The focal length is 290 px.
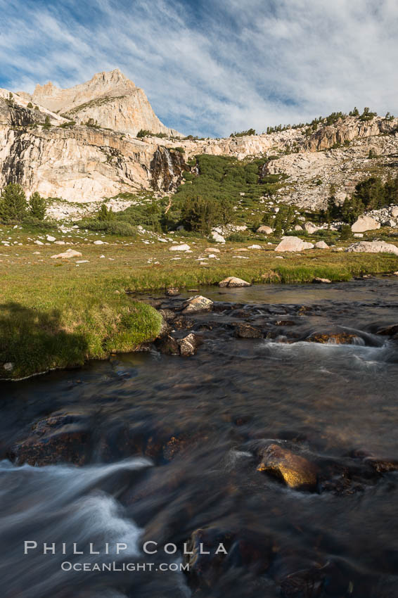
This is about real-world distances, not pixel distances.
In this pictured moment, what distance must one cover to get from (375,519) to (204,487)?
7.77 ft

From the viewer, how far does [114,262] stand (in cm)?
3391

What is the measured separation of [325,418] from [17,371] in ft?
28.6

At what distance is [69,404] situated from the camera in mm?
7523

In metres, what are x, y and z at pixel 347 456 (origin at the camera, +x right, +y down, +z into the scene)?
(2.49, 2.63, 4.92)

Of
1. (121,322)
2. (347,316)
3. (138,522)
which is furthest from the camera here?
(347,316)

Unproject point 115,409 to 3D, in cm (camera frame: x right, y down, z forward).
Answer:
(-204, 271, 719)

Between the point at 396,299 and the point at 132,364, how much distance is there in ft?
54.0

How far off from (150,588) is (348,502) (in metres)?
2.78

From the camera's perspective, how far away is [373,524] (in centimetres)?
375

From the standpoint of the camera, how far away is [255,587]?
304 cm

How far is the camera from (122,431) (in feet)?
20.7

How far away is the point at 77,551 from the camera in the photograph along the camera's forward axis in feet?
12.8

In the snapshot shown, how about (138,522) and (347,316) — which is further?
(347,316)

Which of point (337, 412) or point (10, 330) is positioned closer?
point (337, 412)

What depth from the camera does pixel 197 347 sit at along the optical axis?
11.2m

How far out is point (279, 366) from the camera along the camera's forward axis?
9227 mm

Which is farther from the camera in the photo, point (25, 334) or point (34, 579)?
point (25, 334)

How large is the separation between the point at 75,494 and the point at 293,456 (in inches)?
147

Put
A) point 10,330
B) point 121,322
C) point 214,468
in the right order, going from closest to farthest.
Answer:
point 214,468, point 10,330, point 121,322

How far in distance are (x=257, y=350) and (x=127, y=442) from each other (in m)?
6.00

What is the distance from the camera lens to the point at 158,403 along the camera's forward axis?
7.34 metres

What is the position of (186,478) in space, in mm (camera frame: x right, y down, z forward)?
(-206, 3002, 4926)
